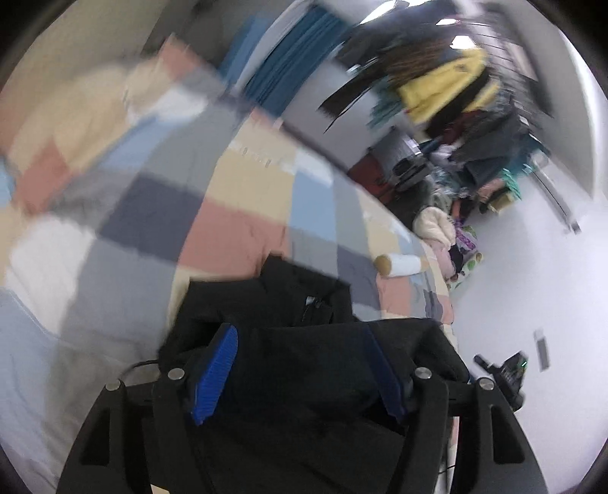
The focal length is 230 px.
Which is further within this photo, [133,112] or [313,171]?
[313,171]

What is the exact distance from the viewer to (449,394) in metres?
0.063

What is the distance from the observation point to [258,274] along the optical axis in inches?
18.59

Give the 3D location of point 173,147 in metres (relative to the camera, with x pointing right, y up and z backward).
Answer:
(-0.313, 0.290, -0.458)

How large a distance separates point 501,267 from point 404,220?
106.6 cm

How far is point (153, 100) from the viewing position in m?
0.443

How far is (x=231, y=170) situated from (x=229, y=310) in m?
0.379

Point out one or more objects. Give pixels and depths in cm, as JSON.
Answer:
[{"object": "patchwork bed", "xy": [235, 243], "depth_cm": 47.1}]

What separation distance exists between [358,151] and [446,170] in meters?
0.960

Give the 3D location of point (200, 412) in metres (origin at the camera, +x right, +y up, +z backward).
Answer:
(-0.034, -0.050, -0.062)

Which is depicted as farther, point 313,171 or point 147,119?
point 313,171

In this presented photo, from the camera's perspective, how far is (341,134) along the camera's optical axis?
82.71 inches

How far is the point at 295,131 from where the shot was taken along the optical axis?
2.095 m

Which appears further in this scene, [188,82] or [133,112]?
[188,82]

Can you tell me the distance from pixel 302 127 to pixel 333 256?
1.947 metres

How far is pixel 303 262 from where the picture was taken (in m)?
0.565

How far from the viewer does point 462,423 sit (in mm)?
55

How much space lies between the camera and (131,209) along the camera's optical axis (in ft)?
1.117
